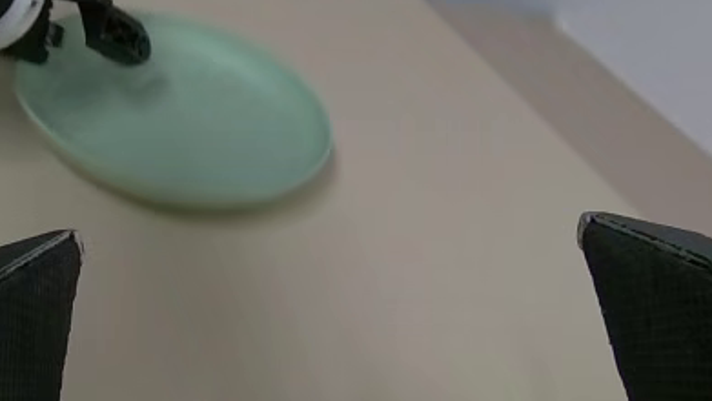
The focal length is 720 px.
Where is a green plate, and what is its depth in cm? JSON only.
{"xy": [208, 126], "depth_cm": 45.0}
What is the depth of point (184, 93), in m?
0.47
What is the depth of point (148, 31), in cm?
50.9
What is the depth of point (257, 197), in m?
0.40
